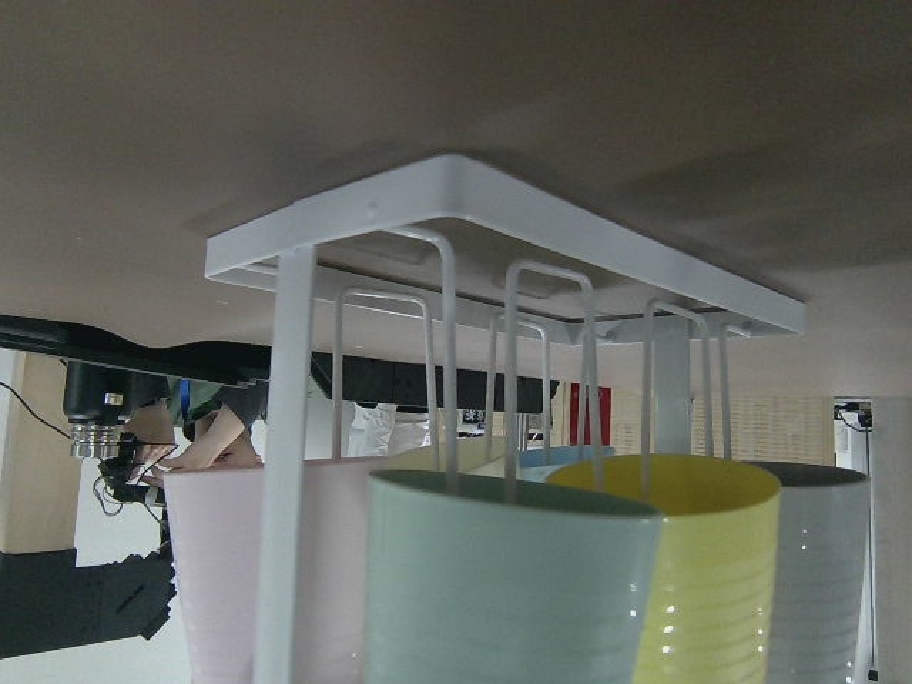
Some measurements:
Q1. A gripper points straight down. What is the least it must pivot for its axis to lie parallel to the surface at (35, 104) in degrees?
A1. 90

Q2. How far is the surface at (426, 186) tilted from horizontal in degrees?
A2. 89

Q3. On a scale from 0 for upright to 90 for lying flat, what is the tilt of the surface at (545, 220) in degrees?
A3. 1

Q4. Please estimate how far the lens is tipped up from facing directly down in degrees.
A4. 83

